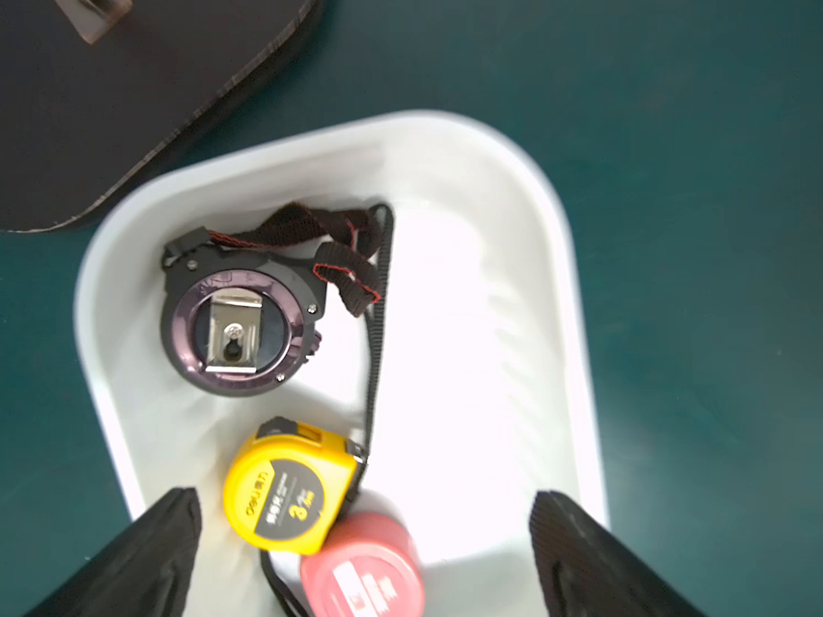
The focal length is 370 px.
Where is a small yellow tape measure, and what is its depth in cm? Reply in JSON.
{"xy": [292, 471], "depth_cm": 16.9}
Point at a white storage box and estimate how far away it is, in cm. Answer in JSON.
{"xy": [485, 411], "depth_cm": 18.9}
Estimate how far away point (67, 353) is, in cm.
19.1
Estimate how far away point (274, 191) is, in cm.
14.3
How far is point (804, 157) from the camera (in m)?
0.168
